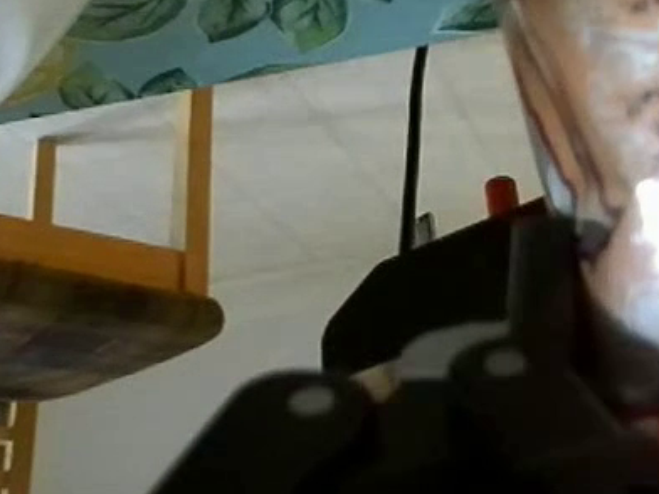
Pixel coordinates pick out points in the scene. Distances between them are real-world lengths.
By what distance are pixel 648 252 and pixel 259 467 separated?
5.1cm

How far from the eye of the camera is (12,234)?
155.0 cm

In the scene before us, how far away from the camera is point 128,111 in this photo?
81.97 inches

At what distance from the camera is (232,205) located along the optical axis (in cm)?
243.5

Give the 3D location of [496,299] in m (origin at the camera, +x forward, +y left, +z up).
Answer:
(0.607, -0.083, -0.026)

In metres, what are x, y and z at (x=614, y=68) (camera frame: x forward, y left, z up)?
(0.137, -0.032, 0.020)

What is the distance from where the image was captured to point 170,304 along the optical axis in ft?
5.394

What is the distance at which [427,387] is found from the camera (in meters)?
0.128

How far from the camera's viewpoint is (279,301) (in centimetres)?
283.5

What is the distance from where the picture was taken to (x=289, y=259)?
270.1cm

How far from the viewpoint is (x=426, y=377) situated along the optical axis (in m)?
0.131

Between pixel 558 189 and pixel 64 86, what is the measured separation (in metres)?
0.328

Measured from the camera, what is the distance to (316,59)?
0.437 meters

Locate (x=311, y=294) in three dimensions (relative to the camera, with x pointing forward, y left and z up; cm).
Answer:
(284.3, 3.2, -10.4)
